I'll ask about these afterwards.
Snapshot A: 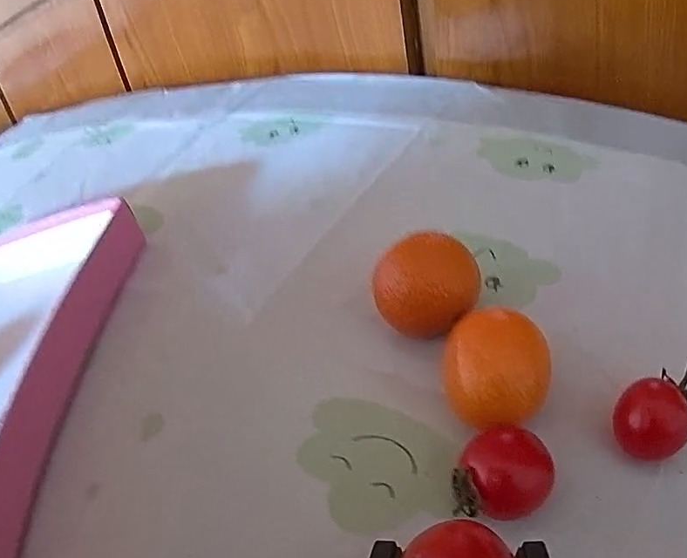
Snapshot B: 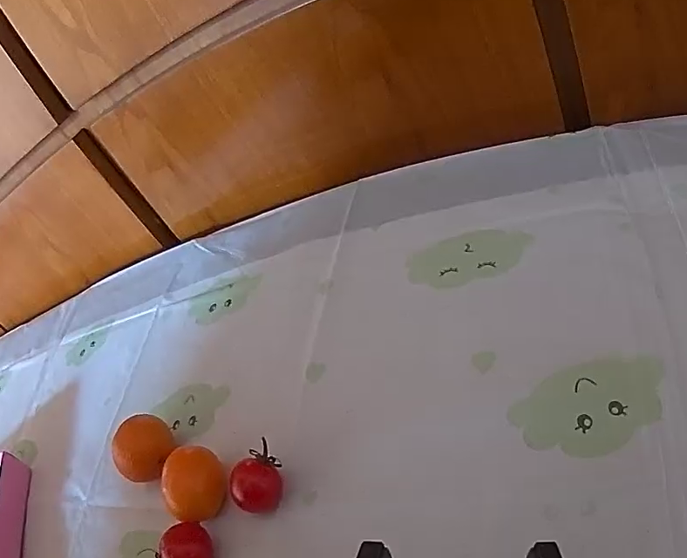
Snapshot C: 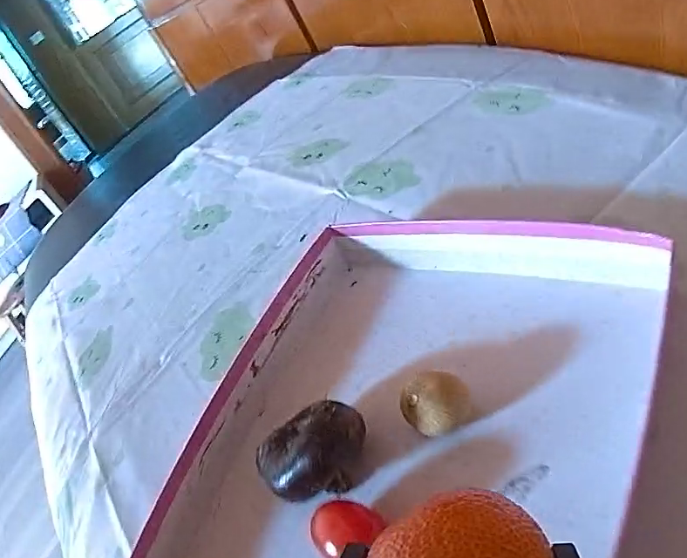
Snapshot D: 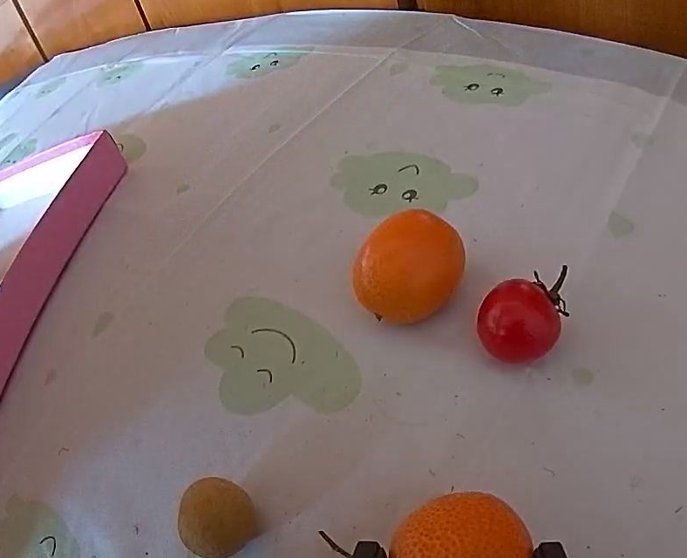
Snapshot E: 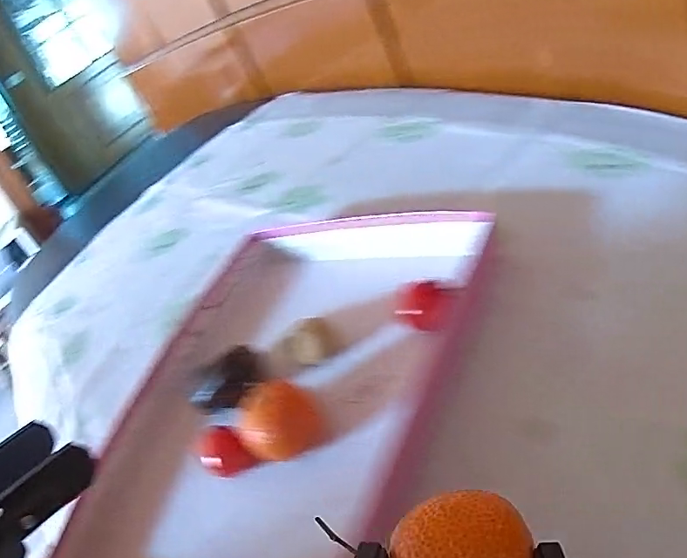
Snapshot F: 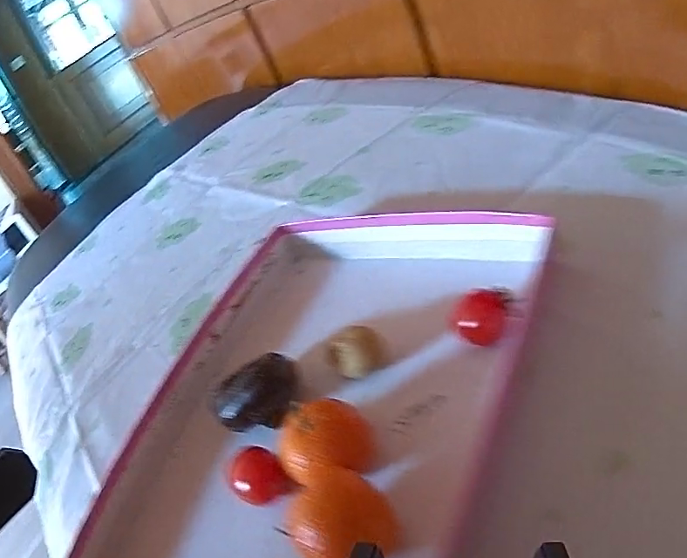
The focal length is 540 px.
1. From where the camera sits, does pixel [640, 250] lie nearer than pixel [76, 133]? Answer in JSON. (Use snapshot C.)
{"value": true}
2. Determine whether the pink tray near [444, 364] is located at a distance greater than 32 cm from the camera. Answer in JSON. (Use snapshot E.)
{"value": false}
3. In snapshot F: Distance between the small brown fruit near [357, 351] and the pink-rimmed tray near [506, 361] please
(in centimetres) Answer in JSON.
{"value_cm": 7.7}
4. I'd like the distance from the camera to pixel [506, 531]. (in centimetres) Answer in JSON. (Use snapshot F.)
{"value_cm": 18.4}
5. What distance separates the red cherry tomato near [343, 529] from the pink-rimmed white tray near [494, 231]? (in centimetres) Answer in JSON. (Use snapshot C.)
{"value_cm": 15.2}
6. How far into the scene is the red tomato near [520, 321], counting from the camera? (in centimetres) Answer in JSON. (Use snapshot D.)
{"value_cm": 15.4}
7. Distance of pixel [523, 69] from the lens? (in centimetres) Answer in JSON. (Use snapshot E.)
{"value_cm": 49.9}
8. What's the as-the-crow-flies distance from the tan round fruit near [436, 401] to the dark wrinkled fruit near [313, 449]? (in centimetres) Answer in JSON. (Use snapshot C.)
{"value_cm": 5.1}
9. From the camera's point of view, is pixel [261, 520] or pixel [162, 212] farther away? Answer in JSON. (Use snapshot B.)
{"value": "pixel [162, 212]"}
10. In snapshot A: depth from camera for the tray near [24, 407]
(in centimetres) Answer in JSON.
{"value_cm": 18.5}
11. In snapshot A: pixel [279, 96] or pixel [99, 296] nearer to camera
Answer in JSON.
{"value": "pixel [99, 296]"}
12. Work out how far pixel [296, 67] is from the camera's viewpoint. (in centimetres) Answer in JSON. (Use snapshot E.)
{"value_cm": 80.8}
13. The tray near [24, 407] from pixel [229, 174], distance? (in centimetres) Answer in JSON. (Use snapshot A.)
{"value_cm": 18.8}
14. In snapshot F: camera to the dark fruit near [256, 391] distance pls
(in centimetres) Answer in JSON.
{"value_cm": 25.1}
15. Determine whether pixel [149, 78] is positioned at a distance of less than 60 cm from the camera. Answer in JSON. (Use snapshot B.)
{"value": true}
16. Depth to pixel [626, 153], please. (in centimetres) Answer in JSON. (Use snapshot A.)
{"value_cm": 27.1}
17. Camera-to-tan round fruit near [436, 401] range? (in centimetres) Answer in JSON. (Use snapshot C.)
{"value_cm": 19.6}
